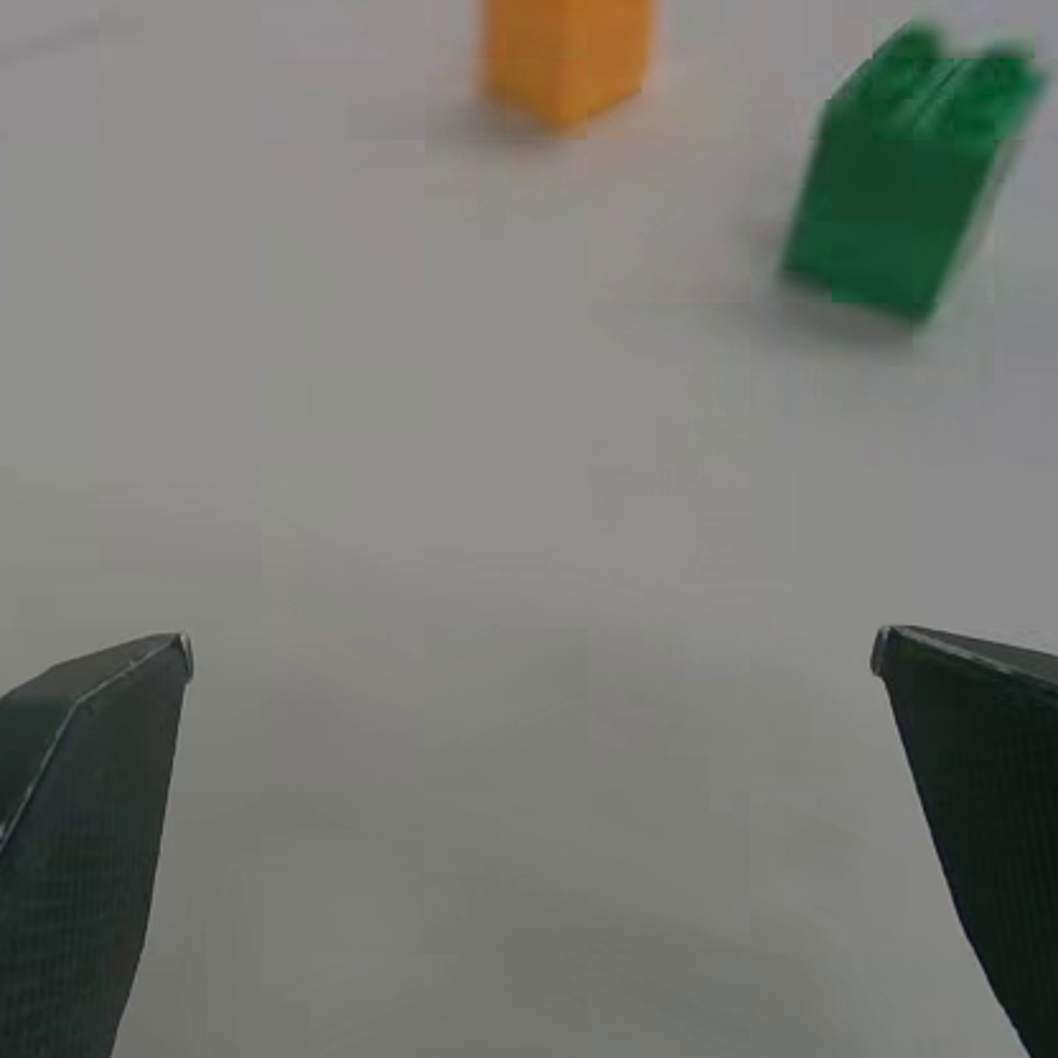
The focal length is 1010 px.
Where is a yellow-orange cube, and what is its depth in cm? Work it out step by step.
Pixel: (568, 39)
Endpoints: (484, 52), (649, 52)
Size in pixels = 649 - 484 = 165 px
True size: about 4.0 cm
Distance from the camera = focal length * true size / size in pixels = 1010 * 4.0 / 165 = 24.5 cm
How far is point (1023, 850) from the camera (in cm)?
7.7
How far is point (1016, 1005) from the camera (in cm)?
7.7
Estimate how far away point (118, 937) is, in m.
0.078
